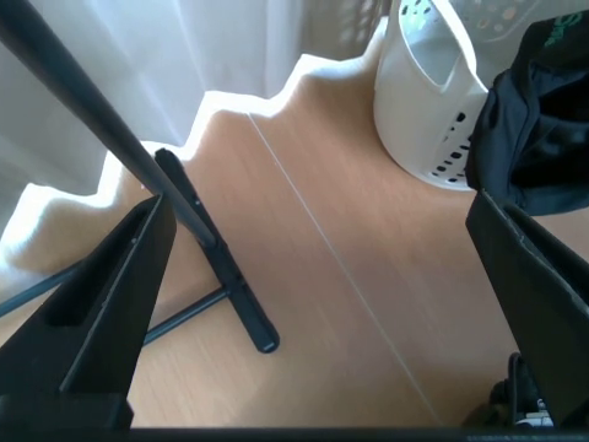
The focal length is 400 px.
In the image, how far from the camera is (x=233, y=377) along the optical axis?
667 mm

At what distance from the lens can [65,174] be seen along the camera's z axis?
0.64 metres

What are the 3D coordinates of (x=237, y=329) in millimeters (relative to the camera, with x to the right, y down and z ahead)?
(-98, 184, 689)

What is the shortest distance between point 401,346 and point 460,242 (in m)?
0.22

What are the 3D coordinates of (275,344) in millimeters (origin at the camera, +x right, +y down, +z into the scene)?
(-31, 199, 655)

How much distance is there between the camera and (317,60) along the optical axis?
836 millimetres

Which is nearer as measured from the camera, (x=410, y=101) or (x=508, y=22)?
(x=410, y=101)

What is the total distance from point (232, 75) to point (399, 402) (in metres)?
0.63

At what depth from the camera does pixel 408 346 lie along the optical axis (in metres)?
0.68

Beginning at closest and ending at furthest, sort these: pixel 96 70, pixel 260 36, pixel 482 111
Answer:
pixel 482 111 → pixel 96 70 → pixel 260 36

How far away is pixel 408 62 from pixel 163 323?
0.55 metres

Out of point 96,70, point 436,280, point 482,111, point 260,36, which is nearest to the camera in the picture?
point 482,111

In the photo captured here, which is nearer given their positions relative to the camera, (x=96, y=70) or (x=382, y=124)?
(x=96, y=70)

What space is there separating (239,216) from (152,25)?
0.34m

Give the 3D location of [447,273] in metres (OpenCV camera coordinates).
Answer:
(0.272, 0.093, 0.723)

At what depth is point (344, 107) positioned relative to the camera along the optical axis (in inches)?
32.10

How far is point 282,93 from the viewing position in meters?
0.82

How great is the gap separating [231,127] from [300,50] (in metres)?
0.20

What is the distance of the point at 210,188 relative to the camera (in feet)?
2.50

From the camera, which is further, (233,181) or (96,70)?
(233,181)

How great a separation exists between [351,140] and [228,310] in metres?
0.40

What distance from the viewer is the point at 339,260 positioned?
0.72 m

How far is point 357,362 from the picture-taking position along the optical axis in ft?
2.22
